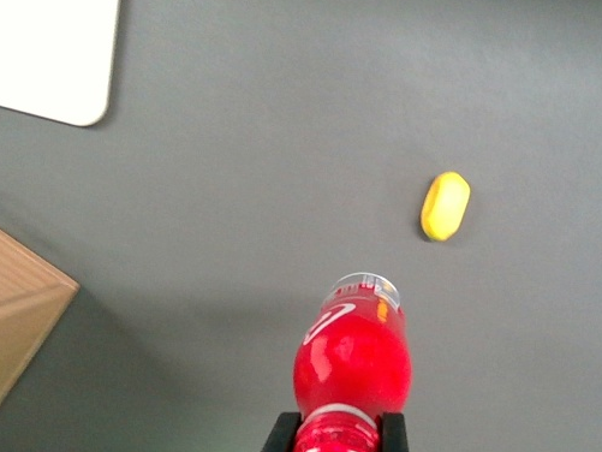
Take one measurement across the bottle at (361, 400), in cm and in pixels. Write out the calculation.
Actual span ≈ 4.2 cm
Edges: (296, 397), (404, 402)
Span in pixels = √((404 − 296)² + (402 − 397)²) = 108 px
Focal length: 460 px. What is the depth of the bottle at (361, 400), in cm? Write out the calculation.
Distance = focal length × actual span ÷ span in pixels = 460 × 4.2 ÷ 108 = 17.9 cm
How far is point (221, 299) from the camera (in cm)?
61.6
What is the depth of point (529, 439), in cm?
67.6
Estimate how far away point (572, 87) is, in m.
0.57
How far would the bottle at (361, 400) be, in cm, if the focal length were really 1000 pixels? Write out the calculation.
Distance = focal length × actual span ÷ span in pixels = 1000 × 4.2 ÷ 108 = 38.9 cm
